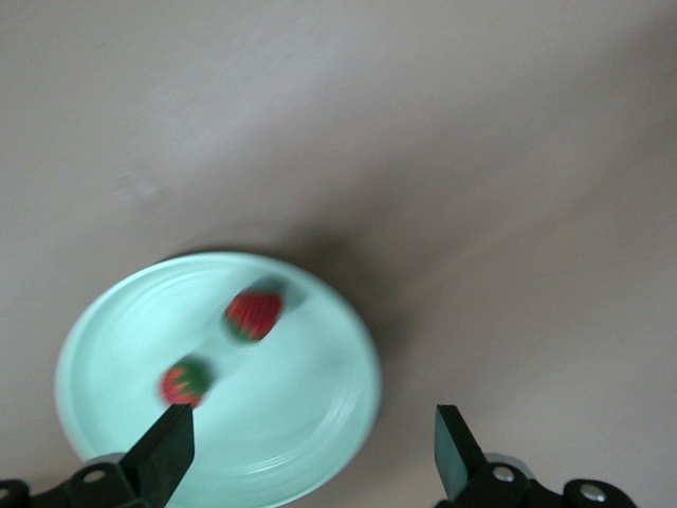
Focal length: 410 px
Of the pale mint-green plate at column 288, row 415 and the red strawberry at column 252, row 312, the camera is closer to the red strawberry.
